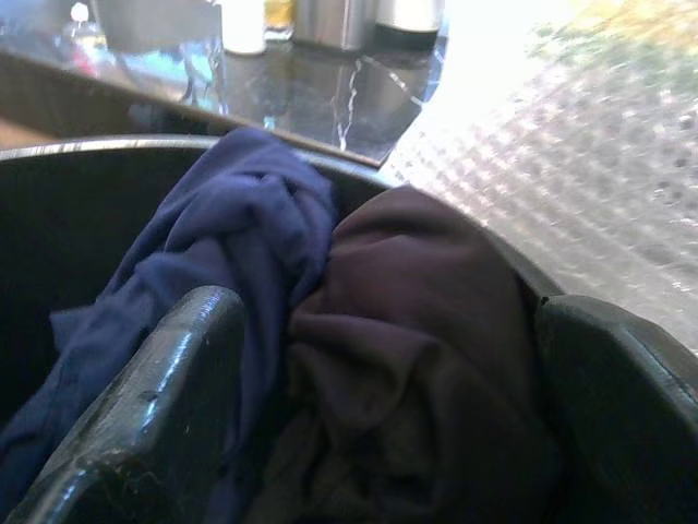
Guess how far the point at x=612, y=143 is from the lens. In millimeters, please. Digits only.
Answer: 150
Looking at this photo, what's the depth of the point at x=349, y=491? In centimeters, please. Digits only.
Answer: 13.4
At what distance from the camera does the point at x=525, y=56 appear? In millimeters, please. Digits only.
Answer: 162
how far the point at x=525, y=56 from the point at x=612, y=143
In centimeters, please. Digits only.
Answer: 4.5
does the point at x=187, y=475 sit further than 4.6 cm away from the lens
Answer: yep
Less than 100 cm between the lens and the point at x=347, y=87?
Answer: yep
